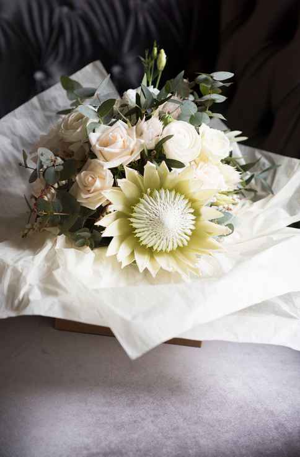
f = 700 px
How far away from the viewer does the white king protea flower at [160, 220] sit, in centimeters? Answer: 87.4 cm
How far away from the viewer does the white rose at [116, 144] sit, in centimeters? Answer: 89.0 cm
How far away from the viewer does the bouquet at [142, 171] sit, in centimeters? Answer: 95.4 cm
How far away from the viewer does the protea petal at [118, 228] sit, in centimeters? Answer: 89.6 cm
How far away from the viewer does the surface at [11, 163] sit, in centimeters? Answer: 112.7 cm
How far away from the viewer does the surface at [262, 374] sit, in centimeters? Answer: 88.3 cm
